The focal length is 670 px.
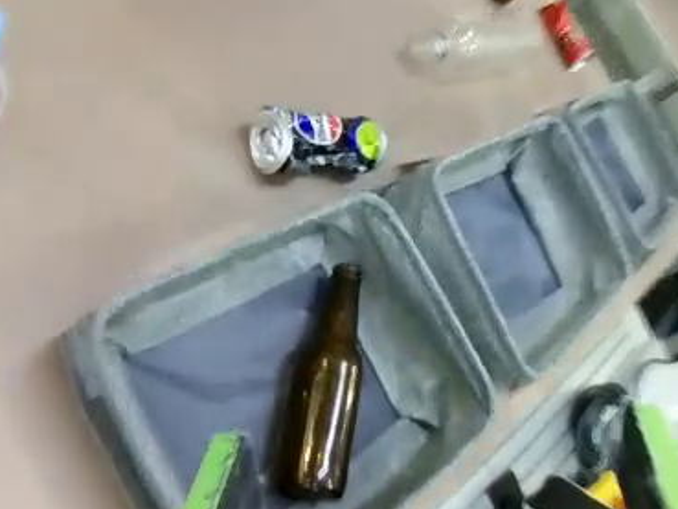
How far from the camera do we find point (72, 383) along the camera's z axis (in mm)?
437

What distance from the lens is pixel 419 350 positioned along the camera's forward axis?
0.580m

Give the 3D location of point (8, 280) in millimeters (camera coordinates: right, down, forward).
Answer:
(-236, 18, 436)

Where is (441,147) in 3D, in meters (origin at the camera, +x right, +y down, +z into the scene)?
(0.121, -0.125, 0.769)

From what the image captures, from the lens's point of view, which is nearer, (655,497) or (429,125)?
(655,497)

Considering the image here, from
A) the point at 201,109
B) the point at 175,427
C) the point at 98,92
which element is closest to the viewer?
the point at 175,427

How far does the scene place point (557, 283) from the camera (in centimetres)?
79.0

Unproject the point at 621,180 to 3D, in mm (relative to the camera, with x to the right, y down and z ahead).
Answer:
(453, -117, 999)

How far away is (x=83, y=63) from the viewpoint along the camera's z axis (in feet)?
1.755

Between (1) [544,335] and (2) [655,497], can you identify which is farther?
(1) [544,335]

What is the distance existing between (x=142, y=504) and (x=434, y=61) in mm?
640

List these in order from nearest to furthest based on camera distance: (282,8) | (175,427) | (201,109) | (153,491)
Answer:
(153,491) < (175,427) < (201,109) < (282,8)

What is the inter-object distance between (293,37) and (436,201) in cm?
26.2

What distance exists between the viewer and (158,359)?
471mm

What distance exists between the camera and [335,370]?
50.2 centimetres

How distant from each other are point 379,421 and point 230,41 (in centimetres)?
39.4

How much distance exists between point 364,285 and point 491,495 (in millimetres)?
394

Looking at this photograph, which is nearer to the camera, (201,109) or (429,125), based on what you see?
(201,109)

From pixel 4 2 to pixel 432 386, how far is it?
51.1 centimetres

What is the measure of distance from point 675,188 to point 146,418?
35.97 inches

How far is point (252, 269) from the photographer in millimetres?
536

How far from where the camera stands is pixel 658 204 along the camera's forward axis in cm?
101.8

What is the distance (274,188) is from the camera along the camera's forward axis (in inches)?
23.77
